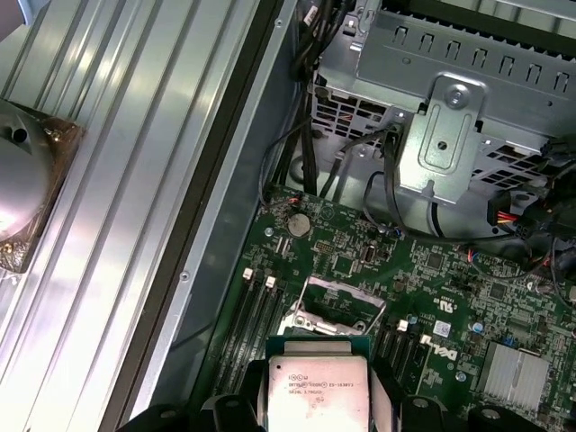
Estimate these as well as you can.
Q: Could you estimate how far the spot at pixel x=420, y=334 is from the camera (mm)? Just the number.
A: 295
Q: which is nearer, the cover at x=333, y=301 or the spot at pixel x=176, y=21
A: cover at x=333, y=301
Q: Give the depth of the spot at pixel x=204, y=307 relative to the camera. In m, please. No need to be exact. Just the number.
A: 0.26
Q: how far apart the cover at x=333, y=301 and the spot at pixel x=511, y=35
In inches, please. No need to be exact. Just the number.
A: 9
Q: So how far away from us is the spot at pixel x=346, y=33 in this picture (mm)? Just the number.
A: 252
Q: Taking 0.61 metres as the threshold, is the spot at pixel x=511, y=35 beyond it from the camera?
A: no
